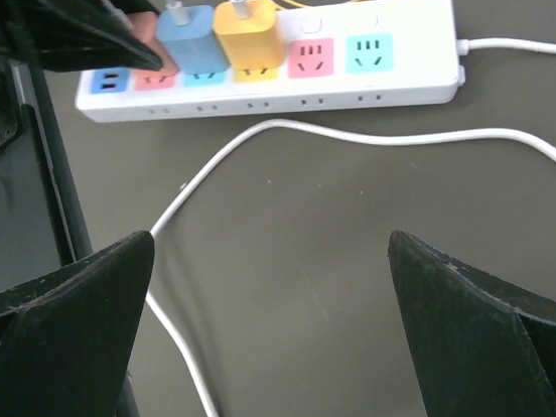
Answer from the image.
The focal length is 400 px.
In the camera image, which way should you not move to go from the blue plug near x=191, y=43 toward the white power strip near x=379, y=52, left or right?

left

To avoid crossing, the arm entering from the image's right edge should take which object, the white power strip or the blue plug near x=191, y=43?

the white power strip

